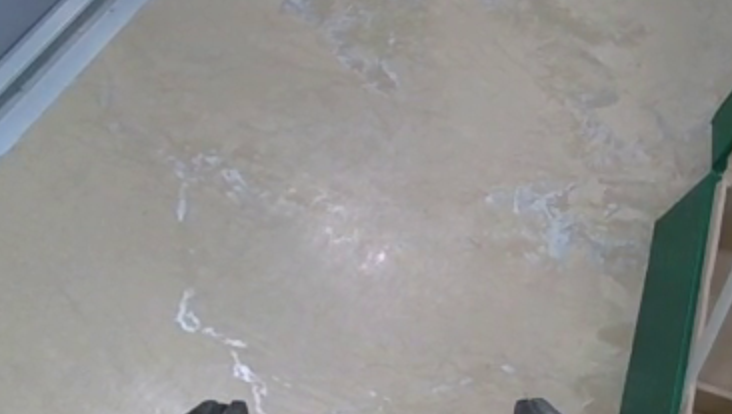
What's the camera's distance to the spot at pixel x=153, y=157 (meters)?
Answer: 0.39 metres
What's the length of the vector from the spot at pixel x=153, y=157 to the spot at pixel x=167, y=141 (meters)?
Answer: 0.01 metres
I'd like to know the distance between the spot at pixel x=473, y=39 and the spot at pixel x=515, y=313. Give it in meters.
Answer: 0.14 metres
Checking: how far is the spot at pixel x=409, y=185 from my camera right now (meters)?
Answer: 0.39 metres
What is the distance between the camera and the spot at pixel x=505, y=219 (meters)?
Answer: 0.39 metres
